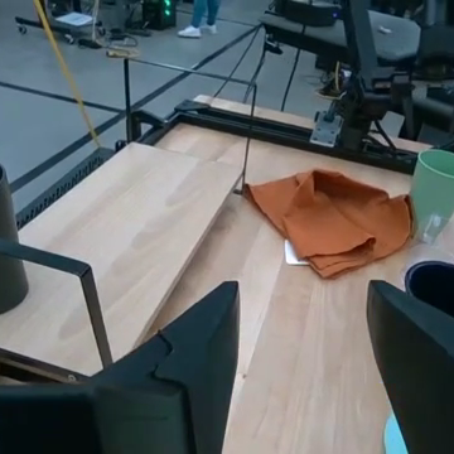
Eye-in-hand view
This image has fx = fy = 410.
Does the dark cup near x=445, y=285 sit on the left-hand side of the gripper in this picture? nope
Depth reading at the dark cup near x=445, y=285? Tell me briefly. Depth: 45.9 cm.
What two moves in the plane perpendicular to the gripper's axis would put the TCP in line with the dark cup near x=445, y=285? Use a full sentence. It's 18.9 cm right and 15.9 cm down in the gripper's frame.
